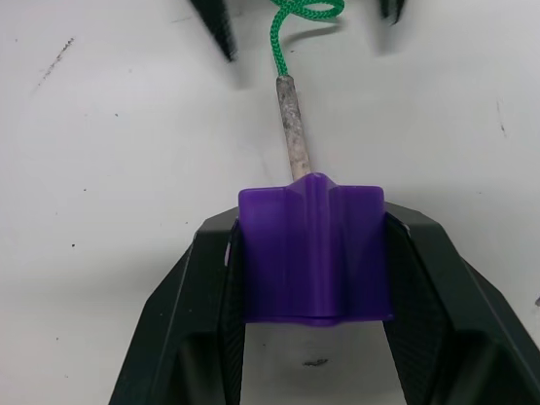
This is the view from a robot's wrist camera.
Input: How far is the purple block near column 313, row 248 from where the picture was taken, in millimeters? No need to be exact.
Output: 75 millimetres
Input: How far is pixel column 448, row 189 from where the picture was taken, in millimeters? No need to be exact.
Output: 103 millimetres
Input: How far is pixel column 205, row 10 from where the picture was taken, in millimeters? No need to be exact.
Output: 88 millimetres
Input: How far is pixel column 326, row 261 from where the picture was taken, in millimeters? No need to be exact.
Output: 74 millimetres
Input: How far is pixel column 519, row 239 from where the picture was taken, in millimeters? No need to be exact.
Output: 100 millimetres
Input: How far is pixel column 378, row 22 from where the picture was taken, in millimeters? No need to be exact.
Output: 113 millimetres
